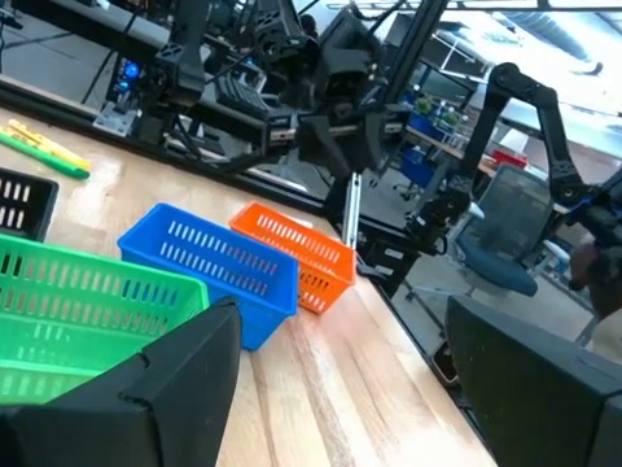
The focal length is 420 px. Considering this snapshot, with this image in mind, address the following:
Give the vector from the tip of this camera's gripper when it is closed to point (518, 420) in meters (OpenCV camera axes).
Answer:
(0.030, 0.014, -0.033)

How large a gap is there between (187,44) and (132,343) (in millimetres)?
499

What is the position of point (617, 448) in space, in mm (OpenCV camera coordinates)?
(41, 28, 56)

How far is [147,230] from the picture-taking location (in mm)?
354

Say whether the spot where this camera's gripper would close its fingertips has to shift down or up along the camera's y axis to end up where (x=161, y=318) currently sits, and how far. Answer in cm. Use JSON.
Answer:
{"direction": "down", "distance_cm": 4.4}

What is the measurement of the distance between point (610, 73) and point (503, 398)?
15.329 feet

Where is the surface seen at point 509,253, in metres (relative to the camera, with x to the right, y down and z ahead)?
(0.992, 0.101, 2.106)

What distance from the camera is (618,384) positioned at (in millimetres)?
62

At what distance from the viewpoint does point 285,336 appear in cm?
41.1

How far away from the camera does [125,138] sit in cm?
68.6

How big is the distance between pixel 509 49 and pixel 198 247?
4.26 metres

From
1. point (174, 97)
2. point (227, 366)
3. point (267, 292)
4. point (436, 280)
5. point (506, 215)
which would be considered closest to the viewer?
point (227, 366)

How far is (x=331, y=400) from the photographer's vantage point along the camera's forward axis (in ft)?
1.16

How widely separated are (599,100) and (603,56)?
37.2 centimetres

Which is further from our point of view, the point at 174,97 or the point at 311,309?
the point at 174,97

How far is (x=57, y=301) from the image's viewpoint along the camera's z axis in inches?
11.31

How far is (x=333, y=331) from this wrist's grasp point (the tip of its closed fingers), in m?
0.36

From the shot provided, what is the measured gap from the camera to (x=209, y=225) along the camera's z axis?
0.39 meters

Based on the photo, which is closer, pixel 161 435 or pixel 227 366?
pixel 161 435

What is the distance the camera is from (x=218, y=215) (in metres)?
0.62

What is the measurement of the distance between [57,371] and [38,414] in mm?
204

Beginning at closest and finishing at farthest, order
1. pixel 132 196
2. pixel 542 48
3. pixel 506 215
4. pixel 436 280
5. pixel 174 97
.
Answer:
1. pixel 132 196
2. pixel 174 97
3. pixel 506 215
4. pixel 436 280
5. pixel 542 48

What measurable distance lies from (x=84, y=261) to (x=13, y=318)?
0.208 feet

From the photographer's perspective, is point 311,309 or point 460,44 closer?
point 311,309

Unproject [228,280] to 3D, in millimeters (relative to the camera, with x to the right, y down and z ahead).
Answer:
(-84, 48, 425)

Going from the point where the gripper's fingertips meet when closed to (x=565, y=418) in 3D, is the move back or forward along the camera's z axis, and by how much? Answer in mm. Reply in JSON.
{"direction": "back", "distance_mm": 44}

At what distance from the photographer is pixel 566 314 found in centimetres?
239.4
